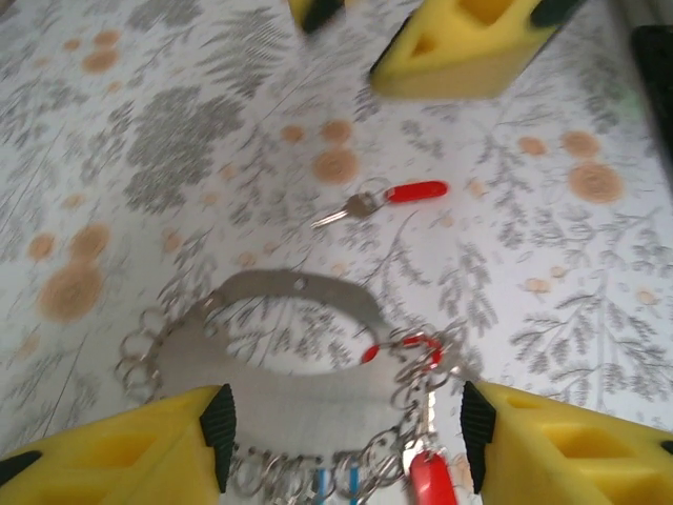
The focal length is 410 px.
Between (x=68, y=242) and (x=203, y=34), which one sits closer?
(x=68, y=242)

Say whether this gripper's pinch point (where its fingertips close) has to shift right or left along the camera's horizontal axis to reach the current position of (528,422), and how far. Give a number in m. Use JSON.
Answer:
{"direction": "right", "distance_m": 0.031}

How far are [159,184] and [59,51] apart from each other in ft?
0.85

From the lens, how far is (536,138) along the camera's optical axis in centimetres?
33.9

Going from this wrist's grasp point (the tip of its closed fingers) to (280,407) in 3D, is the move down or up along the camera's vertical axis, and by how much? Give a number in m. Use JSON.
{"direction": "down", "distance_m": 0.058}

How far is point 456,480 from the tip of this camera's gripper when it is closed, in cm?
16.6

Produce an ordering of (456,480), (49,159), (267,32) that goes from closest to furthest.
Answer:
(456,480)
(49,159)
(267,32)

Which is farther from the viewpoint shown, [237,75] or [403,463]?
[237,75]

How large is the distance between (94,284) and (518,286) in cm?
30.1

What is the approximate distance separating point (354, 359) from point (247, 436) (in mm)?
77

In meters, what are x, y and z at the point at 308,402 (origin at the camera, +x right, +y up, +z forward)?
(-0.019, -0.090, 0.246)

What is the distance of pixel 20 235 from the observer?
325mm

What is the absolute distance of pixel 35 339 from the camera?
279 mm

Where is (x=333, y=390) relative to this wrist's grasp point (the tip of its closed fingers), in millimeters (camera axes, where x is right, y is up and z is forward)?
(-6, -49, 154)

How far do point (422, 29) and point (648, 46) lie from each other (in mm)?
415

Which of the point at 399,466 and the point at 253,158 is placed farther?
the point at 253,158

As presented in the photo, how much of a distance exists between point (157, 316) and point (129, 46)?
1.102 feet

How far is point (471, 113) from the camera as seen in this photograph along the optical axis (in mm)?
359

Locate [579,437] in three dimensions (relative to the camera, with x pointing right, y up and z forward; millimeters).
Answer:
(42, -32, 71)

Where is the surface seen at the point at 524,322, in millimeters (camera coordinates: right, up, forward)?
(118, -44, 261)

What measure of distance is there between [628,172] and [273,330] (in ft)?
0.97

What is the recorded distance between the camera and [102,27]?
47.2cm

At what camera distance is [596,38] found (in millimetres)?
400

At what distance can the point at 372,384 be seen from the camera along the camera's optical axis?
0.813ft

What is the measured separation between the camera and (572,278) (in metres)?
0.27

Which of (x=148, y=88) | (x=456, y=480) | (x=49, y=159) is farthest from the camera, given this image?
(x=148, y=88)

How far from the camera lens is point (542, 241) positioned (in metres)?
0.29
